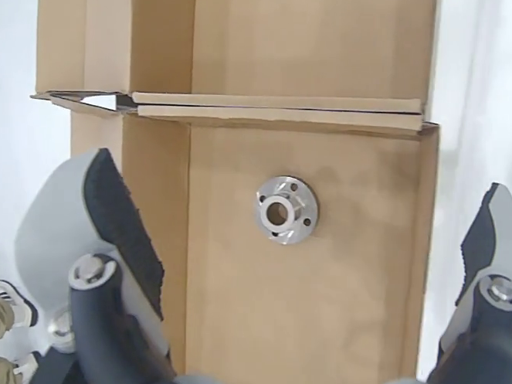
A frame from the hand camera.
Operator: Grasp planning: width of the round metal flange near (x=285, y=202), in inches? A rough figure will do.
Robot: About 2 in.
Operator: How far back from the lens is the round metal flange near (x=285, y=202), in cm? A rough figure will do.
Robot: About 29 cm.
